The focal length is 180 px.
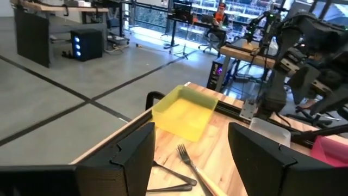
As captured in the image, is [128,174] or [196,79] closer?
[128,174]

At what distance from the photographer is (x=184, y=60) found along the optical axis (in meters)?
3.878

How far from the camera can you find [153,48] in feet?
14.288

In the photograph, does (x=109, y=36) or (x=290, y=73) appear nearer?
(x=290, y=73)

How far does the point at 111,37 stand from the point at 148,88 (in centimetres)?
211.0

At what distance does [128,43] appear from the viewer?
4.278m

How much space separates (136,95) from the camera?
2.356m

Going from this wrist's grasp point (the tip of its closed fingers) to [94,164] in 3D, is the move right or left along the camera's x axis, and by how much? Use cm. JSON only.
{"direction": "left", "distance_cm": 3.8}

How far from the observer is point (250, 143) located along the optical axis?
0.080 metres

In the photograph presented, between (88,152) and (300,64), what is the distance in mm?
535

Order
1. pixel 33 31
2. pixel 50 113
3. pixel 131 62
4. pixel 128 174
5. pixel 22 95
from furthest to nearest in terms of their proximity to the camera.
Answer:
pixel 131 62
pixel 33 31
pixel 22 95
pixel 50 113
pixel 128 174

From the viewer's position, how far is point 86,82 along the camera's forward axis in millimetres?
2468

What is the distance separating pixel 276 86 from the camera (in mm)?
633

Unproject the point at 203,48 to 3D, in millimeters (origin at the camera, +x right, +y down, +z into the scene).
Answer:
(739, -1381, 4771)

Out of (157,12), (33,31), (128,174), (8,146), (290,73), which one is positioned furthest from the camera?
(157,12)

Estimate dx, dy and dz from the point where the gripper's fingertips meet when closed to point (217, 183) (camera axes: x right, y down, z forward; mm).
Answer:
(99, 199, 345)

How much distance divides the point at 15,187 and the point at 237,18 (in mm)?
4871

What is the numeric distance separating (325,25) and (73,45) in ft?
10.993

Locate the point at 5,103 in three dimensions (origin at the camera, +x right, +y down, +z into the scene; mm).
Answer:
(-1779, 36, 1824)

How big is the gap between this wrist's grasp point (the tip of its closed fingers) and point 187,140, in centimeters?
48.5

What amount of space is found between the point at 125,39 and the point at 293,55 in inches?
166.85

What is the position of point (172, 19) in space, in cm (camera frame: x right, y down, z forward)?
(-7.3, -184.0, 402.2)

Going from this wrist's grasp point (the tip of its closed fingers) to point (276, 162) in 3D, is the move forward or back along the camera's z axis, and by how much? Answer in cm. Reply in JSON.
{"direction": "back", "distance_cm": 4.7}

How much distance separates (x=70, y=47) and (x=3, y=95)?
1.568 m

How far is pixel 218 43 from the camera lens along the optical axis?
4230 millimetres

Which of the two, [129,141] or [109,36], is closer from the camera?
[129,141]

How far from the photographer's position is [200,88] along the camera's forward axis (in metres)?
0.929
